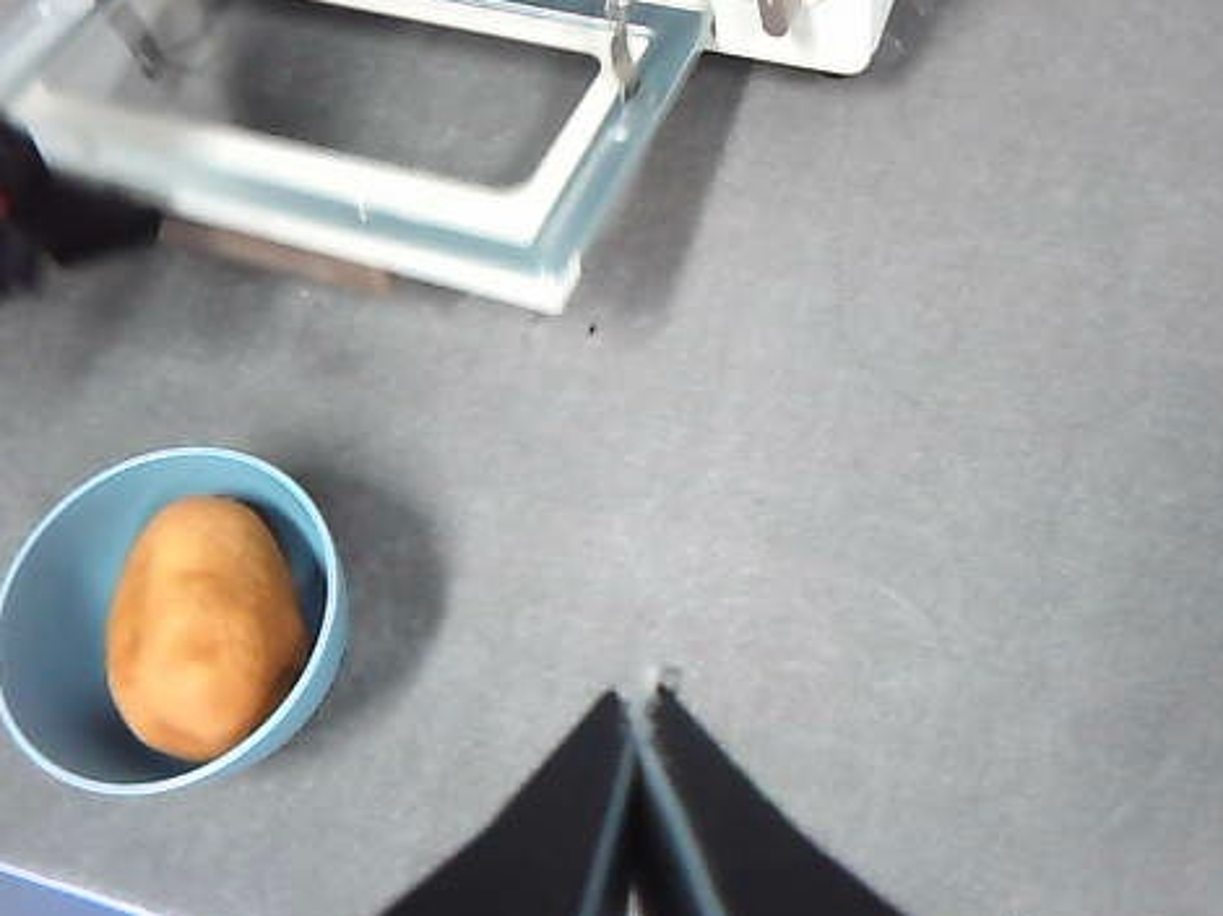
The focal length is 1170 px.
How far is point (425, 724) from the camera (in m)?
0.430
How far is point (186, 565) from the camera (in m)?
0.403
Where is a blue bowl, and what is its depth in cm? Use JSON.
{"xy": [61, 716], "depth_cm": 40.6}
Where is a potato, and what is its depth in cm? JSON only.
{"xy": [204, 636], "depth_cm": 39.2}
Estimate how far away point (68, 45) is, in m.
0.538
